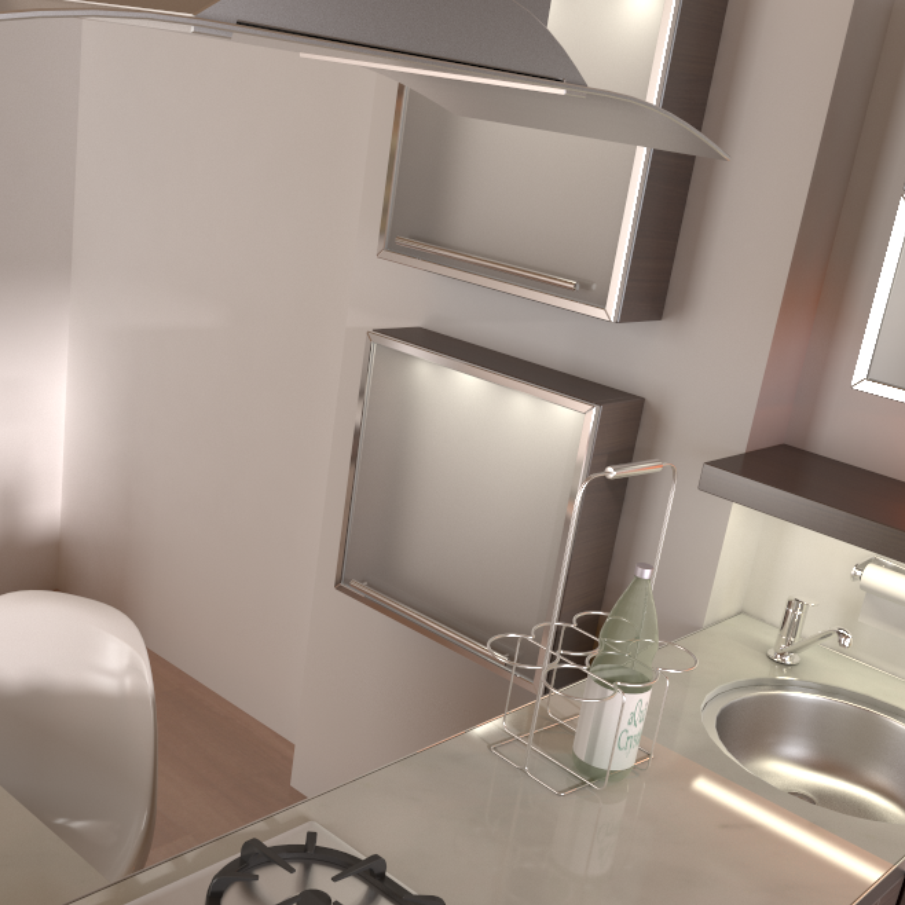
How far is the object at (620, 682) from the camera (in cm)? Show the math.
Edge pixels: (645, 565), (597, 776)
Actual size ~ 30.6 cm
Size in pixels = sqrt((645 - 597)**2 + (776 - 565)**2) = 216 px
Focal length ~ 1220 px
Distance = focal length * actual size / size in pixels = 1220 * 30.6 / 216 = 172.8 cm
